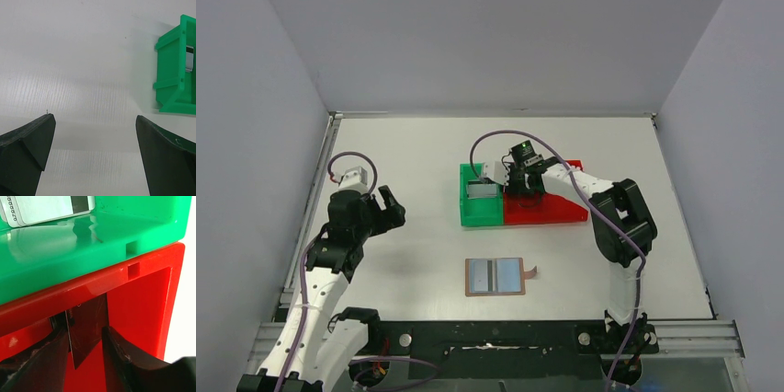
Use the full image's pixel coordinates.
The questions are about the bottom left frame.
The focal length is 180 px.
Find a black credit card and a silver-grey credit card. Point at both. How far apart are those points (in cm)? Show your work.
Black credit card: at (87, 328), depth ≈ 16.6 cm
Silver-grey credit card: at (46, 210), depth ≈ 11.5 cm
Difference in the image plane ≈ 8.7 cm
Depth difference = 16.6 - 11.5 = 5.1 cm
Straight-line distance = sqrt(difference in the image plane^2 + depth difference^2) = sqrt(8.7^2 + 5.1^2) = 10.1 cm
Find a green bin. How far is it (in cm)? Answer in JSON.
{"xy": [57, 255], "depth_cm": 6.8}
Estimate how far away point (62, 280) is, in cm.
7.0
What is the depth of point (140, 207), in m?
0.094
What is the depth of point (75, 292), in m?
0.072
